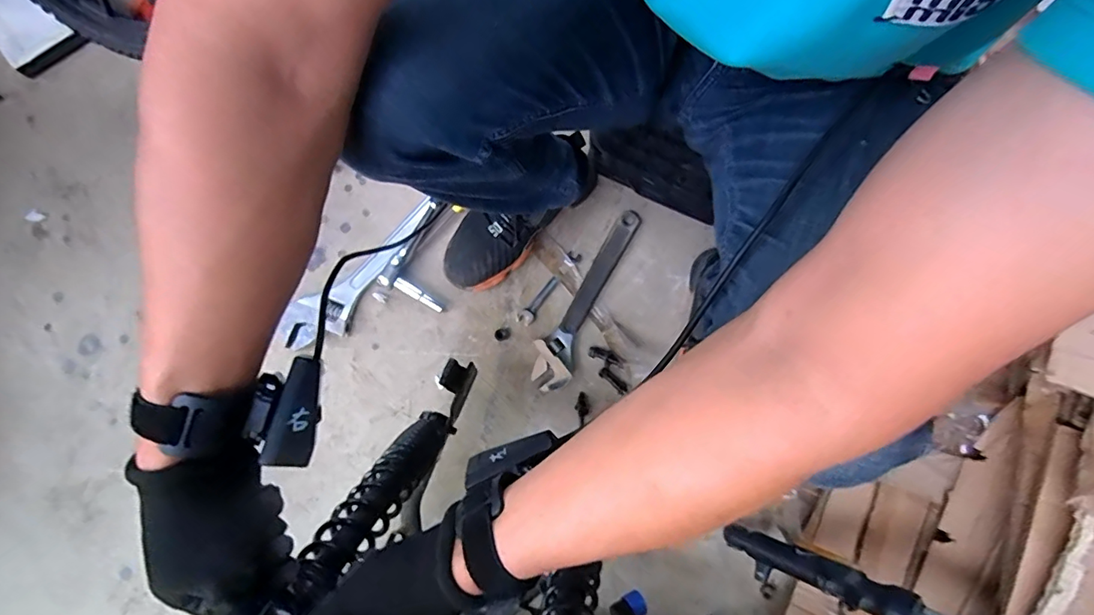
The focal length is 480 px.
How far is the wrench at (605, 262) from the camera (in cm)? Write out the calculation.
Edge pixels: (625, 211), (543, 392)
Physical span parallel to the image plane: about 29.8 cm
Apparent span = sqrt((625 - 543)^2 + (392 - 211)^2) = 199 px
Depth = focal length * physical span / apparent span = 480 * 29.8 / 199 = 71.9 cm
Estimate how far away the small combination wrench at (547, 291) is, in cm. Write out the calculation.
Edge pixels: (579, 253), (521, 323)
Physical span parallel to the image plane: about 13.7 cm
Apparent span = sqrt((579 - 521)^2 + (323 - 253)^2) = 91 px
Depth = focal length * physical span / apparent span = 480 * 13.7 / 91 = 72.3 cm
